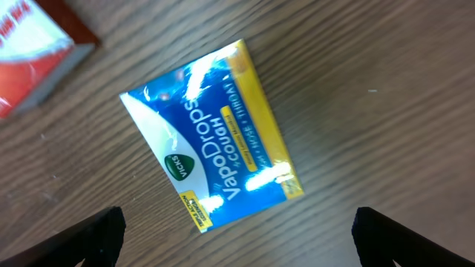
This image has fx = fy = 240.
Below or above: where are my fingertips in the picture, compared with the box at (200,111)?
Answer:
below
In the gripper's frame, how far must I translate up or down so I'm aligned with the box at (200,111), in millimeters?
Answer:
21 millimeters up
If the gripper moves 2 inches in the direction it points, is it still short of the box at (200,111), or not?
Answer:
yes
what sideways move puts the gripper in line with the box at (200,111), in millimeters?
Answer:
21 millimeters left
